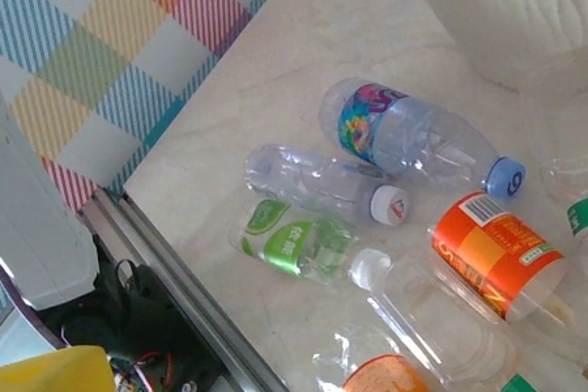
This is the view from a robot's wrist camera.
Which way would a fan aimed from the white cap located at [388, 201] at the blue cap located at [505, 178] push the air, left or right as seen by the camera?
right

To crop this photo so the white cap located at [388, 201] is cut out but the blue cap located at [505, 178] stays in, which side should be trimmed: left or right?
left

